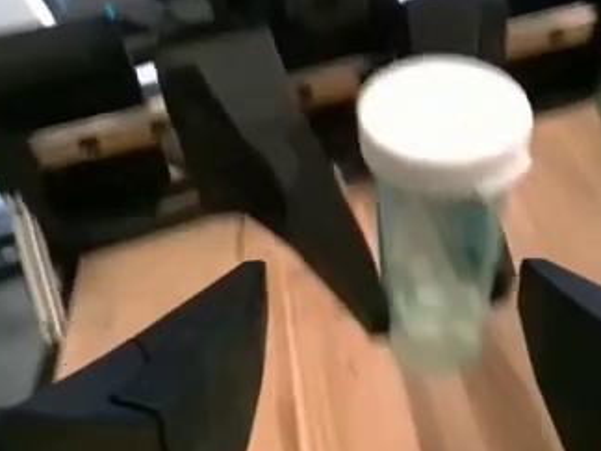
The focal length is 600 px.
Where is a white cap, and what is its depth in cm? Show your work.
Location: (442, 104)
Opposite edges: (358, 125), (531, 125)
Apparent size = 531 - 358 = 173 px
True size ~ 2.4 cm
Distance = focal length * true size / apparent size = 600 * 2.4 / 173 = 8.3 cm
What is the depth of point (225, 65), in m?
0.142
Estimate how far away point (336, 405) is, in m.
0.467
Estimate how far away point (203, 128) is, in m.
0.147
